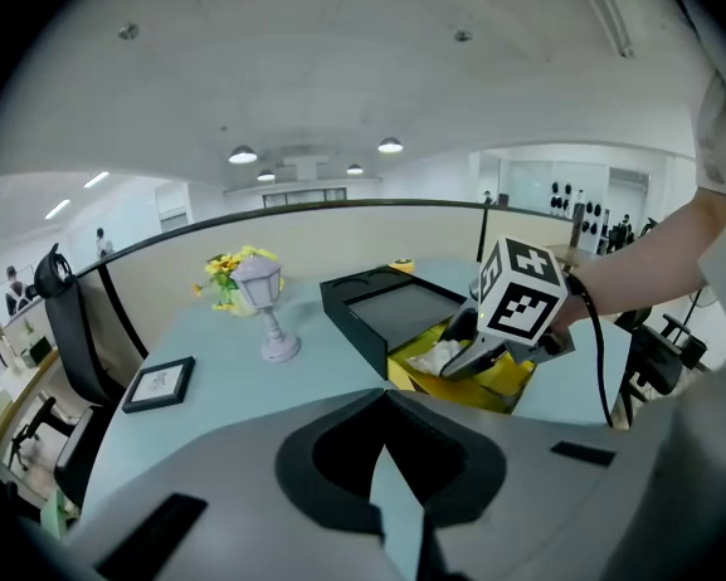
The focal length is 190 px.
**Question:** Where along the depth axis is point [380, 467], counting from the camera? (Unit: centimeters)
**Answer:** Approx. 16.2 centimeters

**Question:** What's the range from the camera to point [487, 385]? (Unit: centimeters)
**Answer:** Approx. 23.2 centimeters

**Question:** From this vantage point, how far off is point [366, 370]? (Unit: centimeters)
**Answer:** Approx. 29.8 centimeters

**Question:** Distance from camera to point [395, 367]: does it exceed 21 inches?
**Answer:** No

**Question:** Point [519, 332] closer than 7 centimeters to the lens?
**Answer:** No

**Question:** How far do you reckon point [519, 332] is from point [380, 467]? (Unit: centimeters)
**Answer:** Approx. 20.6 centimeters

